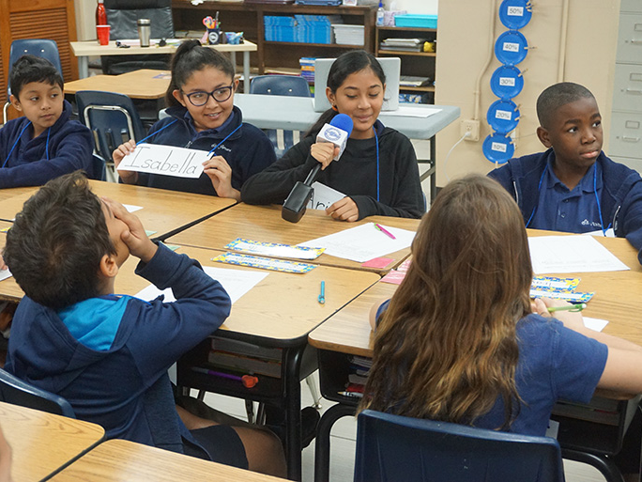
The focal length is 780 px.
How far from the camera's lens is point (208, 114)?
2.59 metres

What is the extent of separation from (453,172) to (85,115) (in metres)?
2.19

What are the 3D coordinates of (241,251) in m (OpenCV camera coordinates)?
(-0.21, 0.03, 2.05)

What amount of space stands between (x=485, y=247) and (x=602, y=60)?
135 inches

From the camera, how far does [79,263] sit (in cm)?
140

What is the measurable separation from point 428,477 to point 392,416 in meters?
0.12

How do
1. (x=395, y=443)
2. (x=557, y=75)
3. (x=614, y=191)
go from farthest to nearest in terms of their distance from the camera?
1. (x=557, y=75)
2. (x=614, y=191)
3. (x=395, y=443)

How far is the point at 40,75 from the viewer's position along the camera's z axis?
112 inches

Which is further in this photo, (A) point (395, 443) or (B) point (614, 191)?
(B) point (614, 191)

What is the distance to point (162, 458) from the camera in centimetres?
114

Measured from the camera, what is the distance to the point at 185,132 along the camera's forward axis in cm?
268

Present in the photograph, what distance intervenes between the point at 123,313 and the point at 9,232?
0.26 m

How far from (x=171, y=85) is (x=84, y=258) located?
4.72 feet

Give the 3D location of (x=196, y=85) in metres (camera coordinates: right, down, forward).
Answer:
(-0.41, -0.51, 2.55)

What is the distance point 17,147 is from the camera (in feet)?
9.65

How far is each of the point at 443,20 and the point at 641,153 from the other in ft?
6.23

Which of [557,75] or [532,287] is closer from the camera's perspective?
[532,287]

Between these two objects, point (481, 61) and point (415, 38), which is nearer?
point (481, 61)

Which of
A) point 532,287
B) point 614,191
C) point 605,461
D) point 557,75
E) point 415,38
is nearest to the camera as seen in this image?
point 605,461

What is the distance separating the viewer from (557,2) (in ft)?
13.8

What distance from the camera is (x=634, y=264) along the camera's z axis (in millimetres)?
1901

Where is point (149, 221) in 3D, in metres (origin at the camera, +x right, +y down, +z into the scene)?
(-0.51, -0.06, 2.31)

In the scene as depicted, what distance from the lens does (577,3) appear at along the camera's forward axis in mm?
4184
